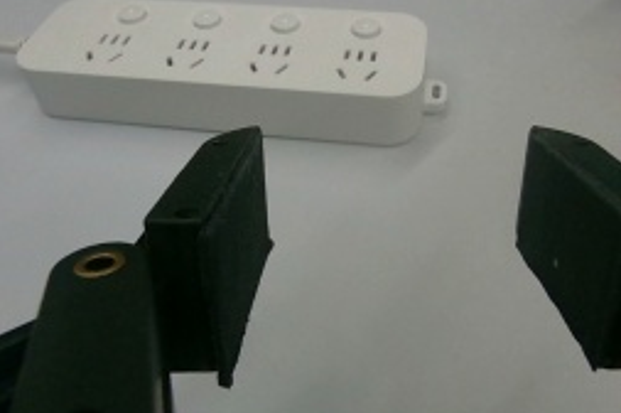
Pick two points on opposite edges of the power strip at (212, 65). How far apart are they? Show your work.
Real size ≈ 20.3 cm
Edges: (18, 51), (422, 82)
Apparent size = sqrt((422 - 18)^2 + (82 - 51)^2) = 405 px
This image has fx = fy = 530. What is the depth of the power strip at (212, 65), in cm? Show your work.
Depth = focal length * real size / apparent size = 530 * 20.3 / 405 = 26.6 cm
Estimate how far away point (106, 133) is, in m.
0.27
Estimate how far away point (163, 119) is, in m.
0.27
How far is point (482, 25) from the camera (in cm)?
32.3
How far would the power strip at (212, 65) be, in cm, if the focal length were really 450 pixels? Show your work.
Depth = focal length * real size / apparent size = 450 * 20.3 / 405 = 22.6 cm
